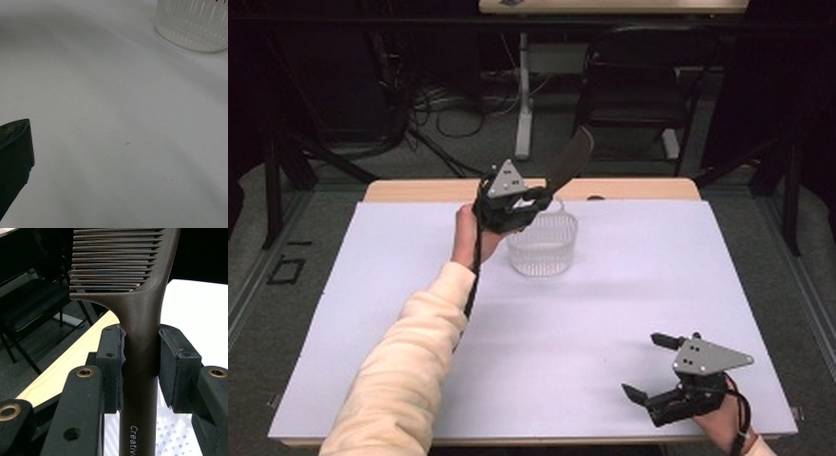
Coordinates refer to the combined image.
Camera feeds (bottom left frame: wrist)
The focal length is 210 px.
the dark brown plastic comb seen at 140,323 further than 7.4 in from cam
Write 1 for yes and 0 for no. 0
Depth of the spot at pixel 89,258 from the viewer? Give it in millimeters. 99 mm
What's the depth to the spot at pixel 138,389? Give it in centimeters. 9.9 cm
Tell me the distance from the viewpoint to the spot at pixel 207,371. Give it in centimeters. 7.3 cm
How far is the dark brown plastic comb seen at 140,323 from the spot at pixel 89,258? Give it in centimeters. 3.9 cm
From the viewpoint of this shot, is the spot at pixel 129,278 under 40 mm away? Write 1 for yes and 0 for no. 0
